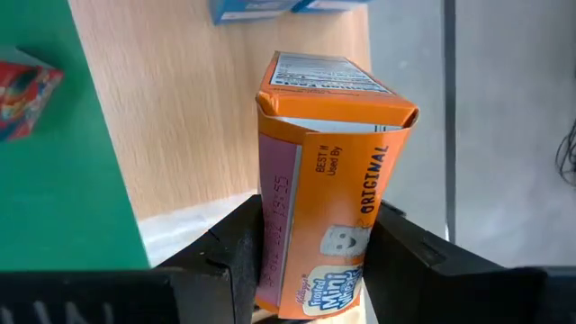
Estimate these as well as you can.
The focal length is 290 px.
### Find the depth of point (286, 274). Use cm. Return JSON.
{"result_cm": 8.5}

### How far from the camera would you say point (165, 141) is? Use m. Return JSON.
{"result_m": 0.199}

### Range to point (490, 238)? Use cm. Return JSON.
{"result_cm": 185.3}

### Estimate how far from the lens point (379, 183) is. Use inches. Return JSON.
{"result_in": 2.9}

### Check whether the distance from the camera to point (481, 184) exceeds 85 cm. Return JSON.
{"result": true}

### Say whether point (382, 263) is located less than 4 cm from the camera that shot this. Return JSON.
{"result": false}

